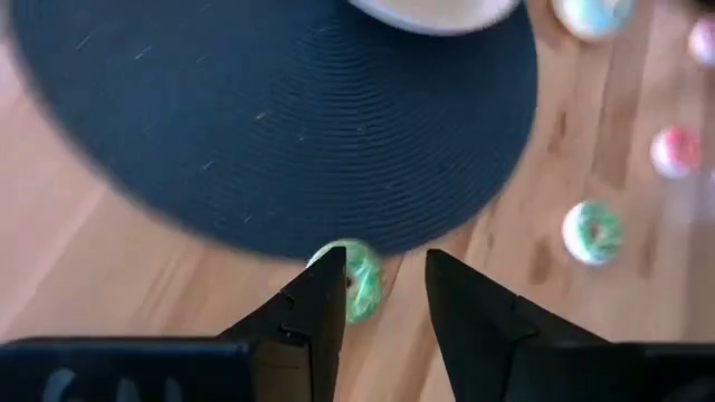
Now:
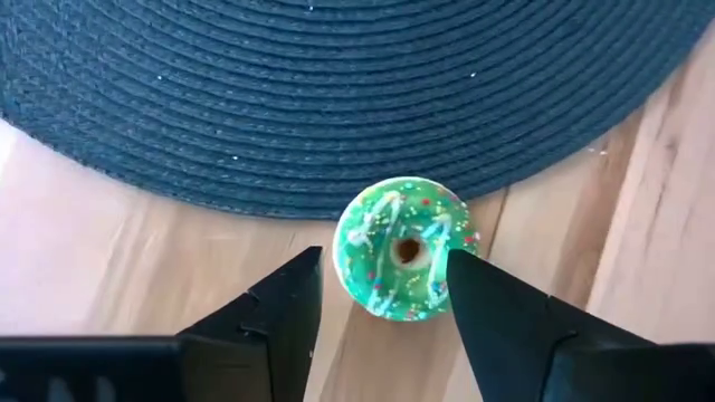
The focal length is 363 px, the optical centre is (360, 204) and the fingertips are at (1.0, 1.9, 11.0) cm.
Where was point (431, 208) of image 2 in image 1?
[361, 258]
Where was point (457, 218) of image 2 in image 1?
[375, 267]
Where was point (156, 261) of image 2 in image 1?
[186, 282]
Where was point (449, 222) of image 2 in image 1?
[370, 268]
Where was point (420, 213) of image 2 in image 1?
[355, 261]
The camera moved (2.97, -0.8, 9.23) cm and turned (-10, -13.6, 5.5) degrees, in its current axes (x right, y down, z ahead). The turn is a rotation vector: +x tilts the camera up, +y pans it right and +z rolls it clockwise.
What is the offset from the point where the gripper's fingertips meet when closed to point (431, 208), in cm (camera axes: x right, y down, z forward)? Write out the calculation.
Match in image 1: (361, 258)
Lens distortion: small
Corrected for the turn = (361, 258) rotated by (10, 13.6, -5.5) degrees = (451, 190)
Shift in x = 451 - 431 = 20 px
Pixels from centre = 451 - 360 = 91 px
Depth = (focal length * move right - pixels from centre * move ahead) / shift = (363 * 2.97 - 91 * 9.23) / 20 = (1078.11 - 839.93) / 20 = 238.18 / 20 = 11.9 cm
Right of the camera = (x - centre x) * depth / focal length = (431 - 360) * 11.9 / 363 = 2.3 cm
Down from the camera = (y - centre y) * depth / focal length = (208 - 204) * 11.9 / 363 = 0.1 cm
From the fingertips = (right, down, depth) - fingertips = (2.3, 0.1, 11.9) - (1.0, 1.9, 11.0) = (1.3, -1.8, 0.9) cm
Would closing now pinch that exact spot? no
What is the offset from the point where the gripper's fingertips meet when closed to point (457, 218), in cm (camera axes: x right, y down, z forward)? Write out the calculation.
Match in image 1: (375, 267)
Lens distortion: small
Corrected for the turn = (375, 267) rotated by (10, 13.6, -5.5) degrees = (466, 198)
Shift in y = 198 - 218 = -20 px
Pixels from centre = 198 - 204 = -6 px
Depth = (focal length * move down - pixels from centre * move ahead) / shift = (363 * (-0.8) - (-6) * 9.23) / (-20) = (-290.4 - (-55.38)) / (-20) = -235.02 / (-20) = 11.8 cm
Right of the camera = (x - centre x) * depth / focal length = (457 - 360) * 11.8 / 363 = 3.2 cm
Down from the camera = (y - centre y) * depth / focal length = (218 - 204) * 11.8 / 363 = 0.5 cm
From the fingertips = (right, down, depth) - fingertips = (3.2, 0.5, 11.8) - (1.0, 1.9, 11.0) = (2.2, -1.4, 0.8) cm
Would closing now pinch that exact spot? maybe
